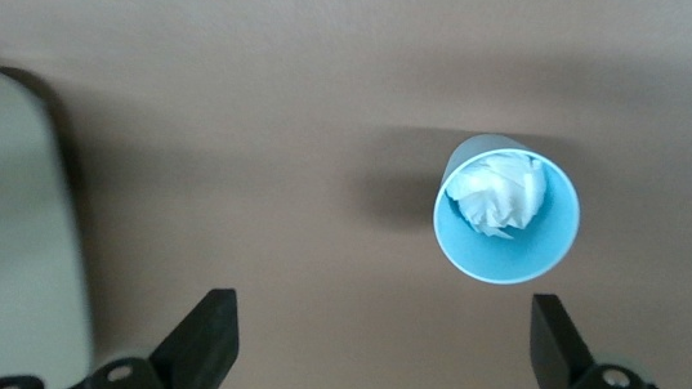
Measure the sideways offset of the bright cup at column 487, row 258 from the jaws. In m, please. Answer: 0.052 right
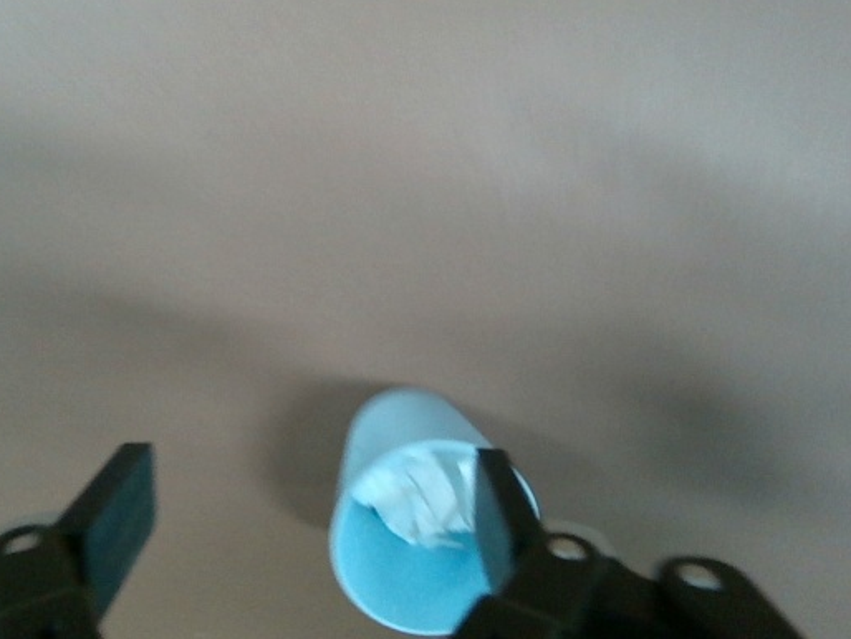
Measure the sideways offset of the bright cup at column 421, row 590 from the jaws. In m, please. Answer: 0.035 right
